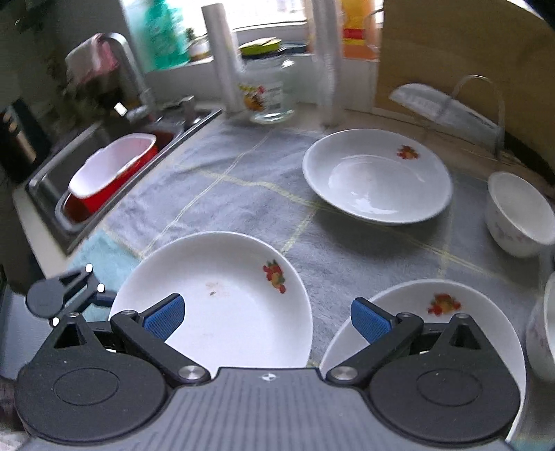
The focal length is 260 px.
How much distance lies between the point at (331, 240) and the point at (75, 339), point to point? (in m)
The distance is about 0.233 metres.

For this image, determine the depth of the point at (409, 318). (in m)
Roughly 0.085 metres from the viewpoint.

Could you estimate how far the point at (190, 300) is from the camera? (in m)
It's 0.233 metres away.

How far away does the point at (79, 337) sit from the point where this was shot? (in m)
It's about 0.070 metres away.

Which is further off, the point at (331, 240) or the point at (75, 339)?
The point at (331, 240) is the farther one.

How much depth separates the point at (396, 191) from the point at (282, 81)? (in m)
Approximately 0.098 metres.

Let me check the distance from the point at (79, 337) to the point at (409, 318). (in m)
I get 0.123 metres.

